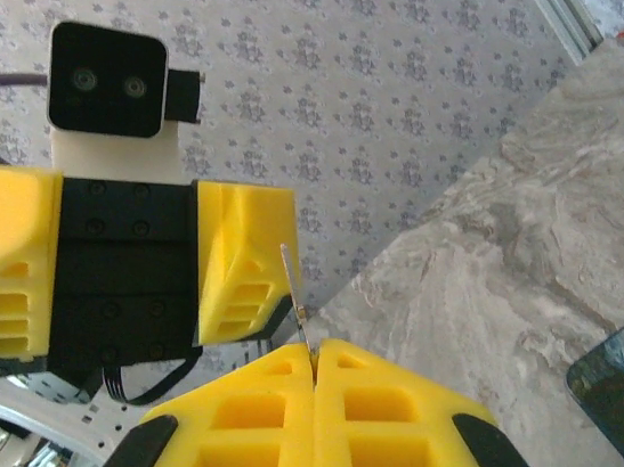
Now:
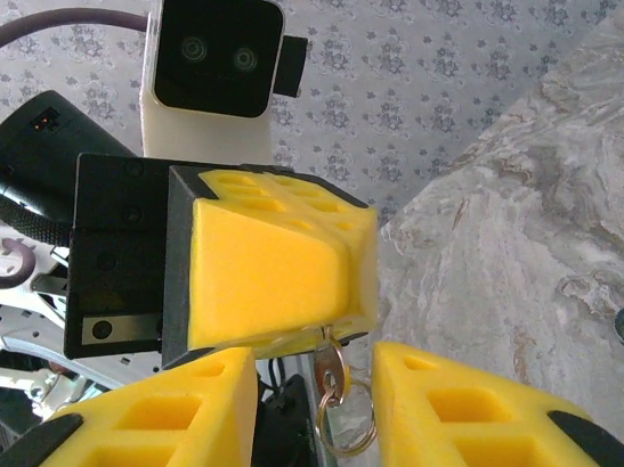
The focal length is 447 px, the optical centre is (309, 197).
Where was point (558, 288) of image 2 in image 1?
[518, 342]
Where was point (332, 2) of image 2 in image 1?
[306, 64]
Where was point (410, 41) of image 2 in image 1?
[379, 102]
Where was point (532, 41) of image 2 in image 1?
[491, 105]
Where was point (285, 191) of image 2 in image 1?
moved
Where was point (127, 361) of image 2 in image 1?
[88, 420]
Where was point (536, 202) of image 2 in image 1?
[497, 257]
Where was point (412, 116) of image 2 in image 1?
[382, 171]
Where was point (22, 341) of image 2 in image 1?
out of view
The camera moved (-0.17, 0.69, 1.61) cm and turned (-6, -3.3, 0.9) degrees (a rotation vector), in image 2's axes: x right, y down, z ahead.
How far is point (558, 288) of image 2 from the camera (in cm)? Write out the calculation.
Match in image 1: (518, 342)
Lens distortion: small
With the camera's turn undone = (518, 342) rotated by (6, 3.3, -0.9) degrees = (546, 292)
Parallax in x = 546 - 558 = -12 px
Pixels from centre = 546 - 309 = 237 px
Depth = (focal length × move right - pixels from centre × move ahead) / parallax = (447 × (-0.17) - 237 × 1.61) / (-12) = (-75.99 - 381.57) / (-12) = -457.56 / (-12) = 38.1 cm
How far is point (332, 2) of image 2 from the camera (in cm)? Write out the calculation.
Match in image 1: (306, 64)
Lens distortion: small
With the camera's turn undone = (306, 64) rotated by (6, 3.3, -0.9) degrees = (330, 11)
Parallax in y = 11 - 2 = 9 px, too small to triangulate
Estimated depth ≈ 63.3 cm
